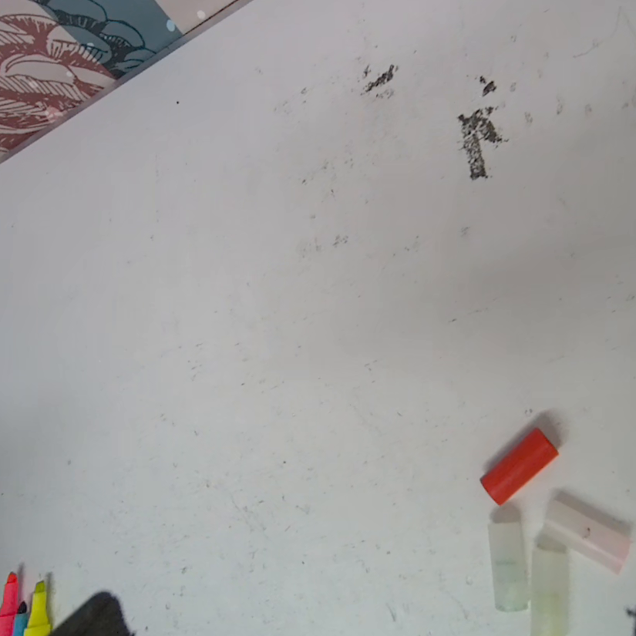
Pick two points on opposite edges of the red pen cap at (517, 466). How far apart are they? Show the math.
Real size: about 3.8 cm
Edge pixels: (488, 493), (548, 440)
Size in pixels = sqrt((548 - 488)^2 + (493 - 440)^2) = 80 px
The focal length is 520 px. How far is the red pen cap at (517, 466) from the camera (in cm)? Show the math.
Depth = focal length * real size / size in pixels = 520 * 3.8 / 80 = 24.7 cm
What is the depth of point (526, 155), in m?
0.307
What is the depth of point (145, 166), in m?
0.443
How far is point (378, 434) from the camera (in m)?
0.298
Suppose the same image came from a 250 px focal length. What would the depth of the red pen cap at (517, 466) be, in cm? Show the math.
Depth = focal length * real size / size in pixels = 250 * 3.8 / 80 = 11.9 cm
